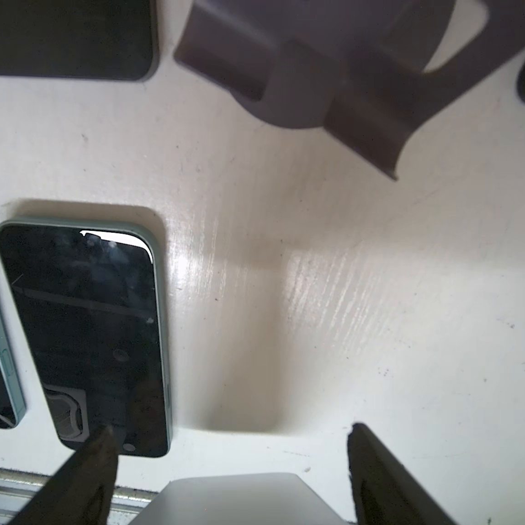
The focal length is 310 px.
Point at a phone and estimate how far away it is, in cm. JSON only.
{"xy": [83, 269], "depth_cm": 13.9}
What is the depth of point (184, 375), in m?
0.17
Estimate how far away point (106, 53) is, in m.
0.10
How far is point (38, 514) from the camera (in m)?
0.06
